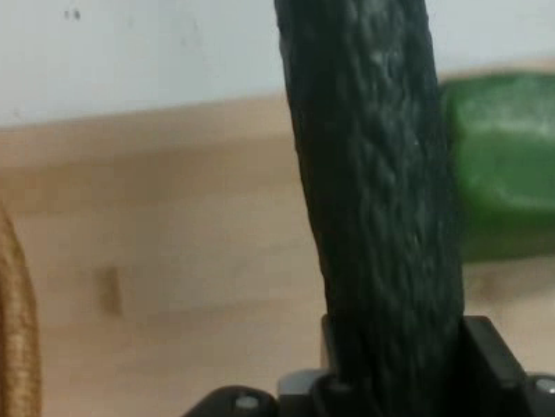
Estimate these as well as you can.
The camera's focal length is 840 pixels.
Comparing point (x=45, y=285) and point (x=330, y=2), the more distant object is point (x=45, y=285).
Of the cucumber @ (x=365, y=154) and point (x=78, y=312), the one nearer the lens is the cucumber @ (x=365, y=154).
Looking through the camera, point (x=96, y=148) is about 34.7 cm away.
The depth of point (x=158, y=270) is 33.1 cm.
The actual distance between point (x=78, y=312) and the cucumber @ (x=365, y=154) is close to 20.2 cm.
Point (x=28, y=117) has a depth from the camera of 36.6 cm.
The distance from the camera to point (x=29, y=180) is 34.4 cm.
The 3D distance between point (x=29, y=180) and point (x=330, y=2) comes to 22.2 cm.
